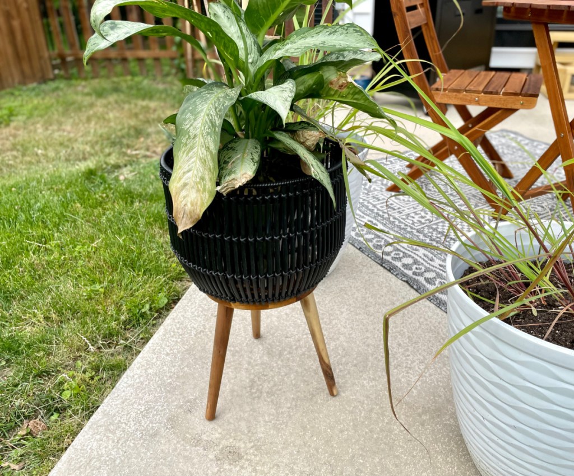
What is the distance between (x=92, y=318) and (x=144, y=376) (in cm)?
38

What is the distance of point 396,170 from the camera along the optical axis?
287cm

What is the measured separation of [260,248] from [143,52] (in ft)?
16.3

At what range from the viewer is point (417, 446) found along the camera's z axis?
50.1 inches

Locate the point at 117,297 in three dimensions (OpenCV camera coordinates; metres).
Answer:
(-0.67, 0.23, 1.83)

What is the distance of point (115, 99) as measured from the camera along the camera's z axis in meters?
4.52

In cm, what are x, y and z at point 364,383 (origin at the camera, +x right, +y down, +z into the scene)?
(25, 47, 148)

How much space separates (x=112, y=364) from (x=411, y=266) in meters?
1.27

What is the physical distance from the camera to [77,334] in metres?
1.66

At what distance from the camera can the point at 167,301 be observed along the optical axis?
6.13 ft

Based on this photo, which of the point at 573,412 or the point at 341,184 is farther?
the point at 341,184

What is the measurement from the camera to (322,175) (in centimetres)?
100

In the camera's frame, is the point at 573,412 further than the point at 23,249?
No

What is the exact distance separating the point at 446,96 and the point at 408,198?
660 millimetres

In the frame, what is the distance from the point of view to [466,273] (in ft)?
3.97

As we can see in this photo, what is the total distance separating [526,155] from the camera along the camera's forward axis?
312cm

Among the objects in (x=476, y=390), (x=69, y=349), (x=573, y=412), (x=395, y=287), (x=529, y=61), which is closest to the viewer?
(x=573, y=412)

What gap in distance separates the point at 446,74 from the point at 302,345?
178cm

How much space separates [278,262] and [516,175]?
2352mm

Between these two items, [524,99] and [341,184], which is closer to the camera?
[341,184]

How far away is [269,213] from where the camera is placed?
1033 millimetres

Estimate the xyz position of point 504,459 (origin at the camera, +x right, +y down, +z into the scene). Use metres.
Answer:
(0.48, 0.49, 1.03)

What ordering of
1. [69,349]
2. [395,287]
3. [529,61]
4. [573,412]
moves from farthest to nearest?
1. [529,61]
2. [395,287]
3. [69,349]
4. [573,412]
